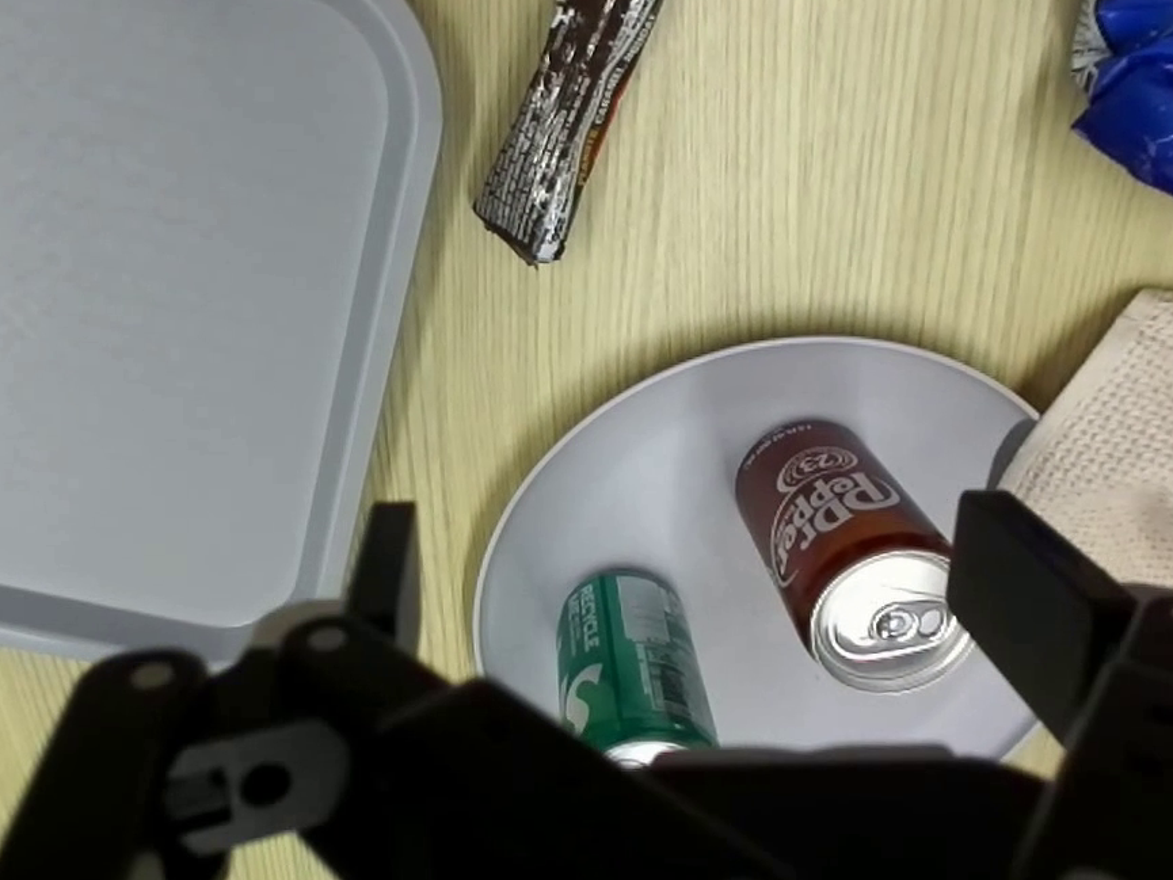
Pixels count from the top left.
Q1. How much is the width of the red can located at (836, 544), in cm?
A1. 5.2 centimetres

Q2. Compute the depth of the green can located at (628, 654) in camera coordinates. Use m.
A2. 0.371 metres

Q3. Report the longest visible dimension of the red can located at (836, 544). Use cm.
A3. 10.9 centimetres

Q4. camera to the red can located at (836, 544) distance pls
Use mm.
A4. 315 millimetres

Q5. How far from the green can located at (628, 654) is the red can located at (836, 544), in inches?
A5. 3.7 inches

